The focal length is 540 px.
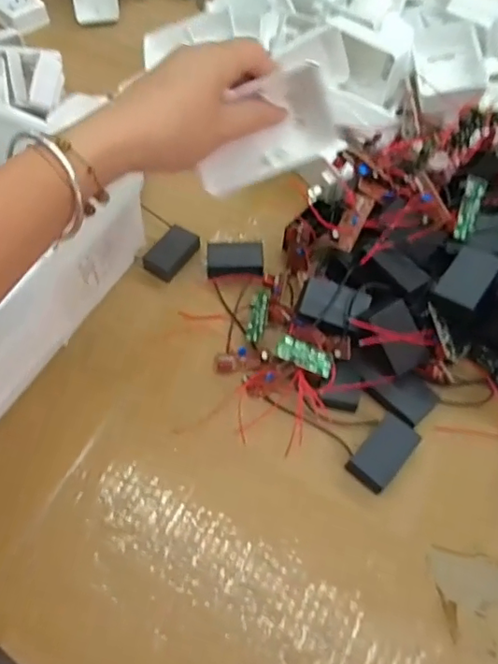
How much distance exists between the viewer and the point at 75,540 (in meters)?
0.360

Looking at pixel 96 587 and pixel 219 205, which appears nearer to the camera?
pixel 96 587

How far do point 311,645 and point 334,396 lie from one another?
0.156 metres

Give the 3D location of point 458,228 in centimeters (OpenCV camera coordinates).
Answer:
(15.0, -7.8, 41.7)

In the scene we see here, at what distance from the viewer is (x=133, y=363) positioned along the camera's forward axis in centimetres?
41.6

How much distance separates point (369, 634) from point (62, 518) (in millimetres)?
204

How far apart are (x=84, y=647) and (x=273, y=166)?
0.320m

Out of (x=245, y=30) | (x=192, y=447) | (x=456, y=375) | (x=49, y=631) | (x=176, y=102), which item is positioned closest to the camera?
(x=176, y=102)

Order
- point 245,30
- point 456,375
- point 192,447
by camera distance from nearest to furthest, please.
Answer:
point 192,447
point 456,375
point 245,30

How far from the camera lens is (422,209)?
1.350 feet

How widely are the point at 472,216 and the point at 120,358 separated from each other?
283mm

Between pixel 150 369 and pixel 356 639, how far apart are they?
0.217 metres

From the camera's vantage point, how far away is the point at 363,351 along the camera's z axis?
429 millimetres

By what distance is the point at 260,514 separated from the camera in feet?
1.232

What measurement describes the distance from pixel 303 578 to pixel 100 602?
0.128 m

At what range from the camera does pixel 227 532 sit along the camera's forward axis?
1.210 feet

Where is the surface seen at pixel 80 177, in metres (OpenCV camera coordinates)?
(-0.086, -0.079, 0.261)

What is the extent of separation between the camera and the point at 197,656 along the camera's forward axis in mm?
337

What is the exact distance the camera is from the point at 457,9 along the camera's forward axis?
0.569 metres

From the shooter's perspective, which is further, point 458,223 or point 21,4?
point 21,4

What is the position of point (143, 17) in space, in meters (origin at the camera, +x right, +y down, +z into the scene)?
(-0.155, -0.459, 0.747)

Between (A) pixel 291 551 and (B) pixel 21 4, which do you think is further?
(B) pixel 21 4

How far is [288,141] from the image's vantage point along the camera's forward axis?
1.146 ft
